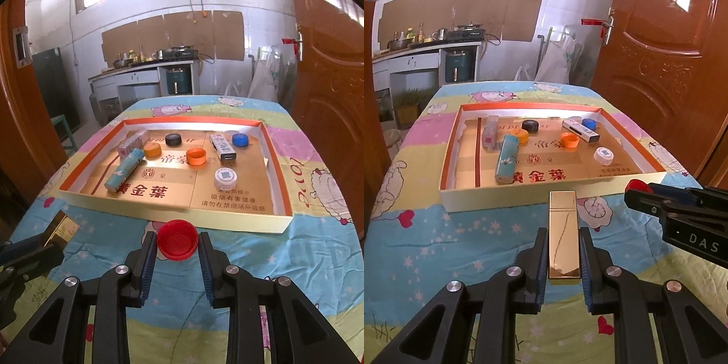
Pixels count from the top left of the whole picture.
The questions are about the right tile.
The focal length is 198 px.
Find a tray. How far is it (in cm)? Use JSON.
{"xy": [515, 200], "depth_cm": 20.3}
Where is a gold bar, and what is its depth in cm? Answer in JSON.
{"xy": [562, 234], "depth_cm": 11.2}
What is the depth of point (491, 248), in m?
0.17
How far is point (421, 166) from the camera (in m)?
0.22
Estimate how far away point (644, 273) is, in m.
0.17
